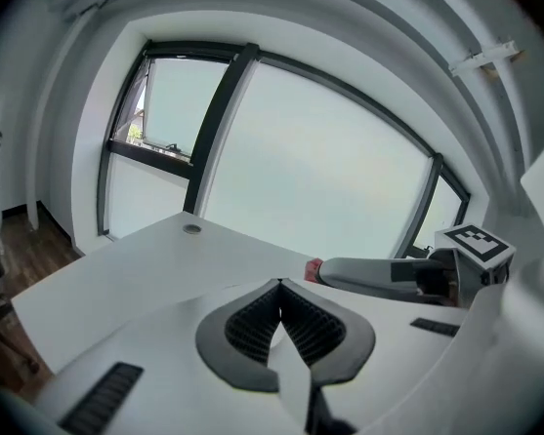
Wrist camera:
Relative to the surface at x=193, y=235, how far back does the surface at x=288, y=125 sit?
1: 0.16 m
2: 0.35 m
=> 2: 0.35 m
Relative to the surface at x=250, y=252, how far back does the surface at x=265, y=92 sit?
1: 0.52 m
2: 1.11 m
3: 0.12 m
4: 0.25 m
=> 4: 0.25 m
Relative to the surface at x=251, y=262, how far back does the surface at x=315, y=199 sit?
1: 0.23 m
2: 1.02 m
3: 0.49 m
=> 3: 0.49 m
How much distance separates the camera from the surface at x=381, y=227?
1: 0.47 m
2: 1.00 m
=> 2: 1.00 m
For the log: distance between the surface at x=288, y=125 and the surface at x=265, y=92?
1: 0.15 m
2: 0.27 m
3: 0.50 m
4: 0.08 m
=> 2: 0.27 m
Can you measure the surface at x=193, y=235 to the surface at x=250, y=252?
1: 0.12 m
2: 0.32 m
3: 0.19 m
4: 0.52 m
=> 3: 0.19 m
